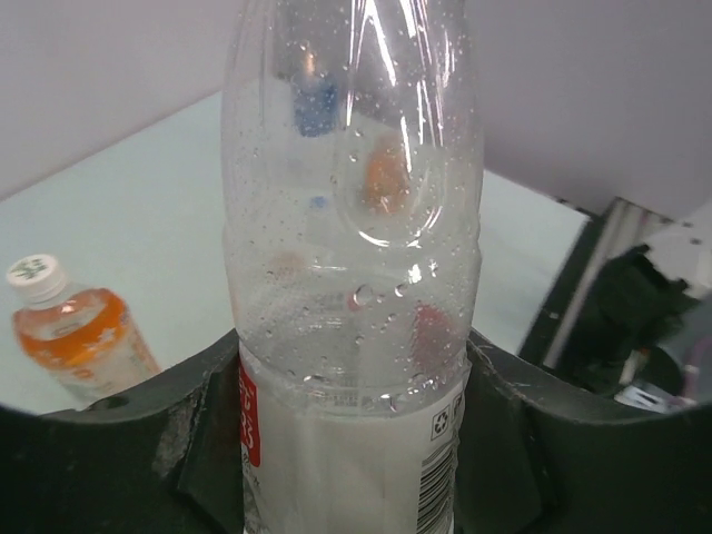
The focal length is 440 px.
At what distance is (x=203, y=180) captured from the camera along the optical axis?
686 mm

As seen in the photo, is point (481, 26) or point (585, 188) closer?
point (481, 26)

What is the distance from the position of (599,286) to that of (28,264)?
0.499 metres

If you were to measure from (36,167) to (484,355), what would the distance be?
0.771 meters

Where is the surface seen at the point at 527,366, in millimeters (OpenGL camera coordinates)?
(38, -22, -97)

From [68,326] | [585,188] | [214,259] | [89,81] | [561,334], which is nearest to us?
[68,326]

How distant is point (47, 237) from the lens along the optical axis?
587 millimetres

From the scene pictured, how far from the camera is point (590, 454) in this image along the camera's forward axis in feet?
0.178

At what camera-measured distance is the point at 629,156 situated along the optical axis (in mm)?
674

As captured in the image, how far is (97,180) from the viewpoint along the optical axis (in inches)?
26.34

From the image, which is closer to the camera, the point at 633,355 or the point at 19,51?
the point at 633,355

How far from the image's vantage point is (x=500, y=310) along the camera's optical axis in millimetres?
559

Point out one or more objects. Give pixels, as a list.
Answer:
- bottle (350, 256)

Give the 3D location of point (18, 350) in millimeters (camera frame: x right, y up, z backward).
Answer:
(-379, -89, -476)

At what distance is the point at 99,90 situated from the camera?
0.673m

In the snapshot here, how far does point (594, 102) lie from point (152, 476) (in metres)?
0.763

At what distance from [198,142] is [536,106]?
1.883ft

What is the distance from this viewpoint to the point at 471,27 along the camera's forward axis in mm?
691
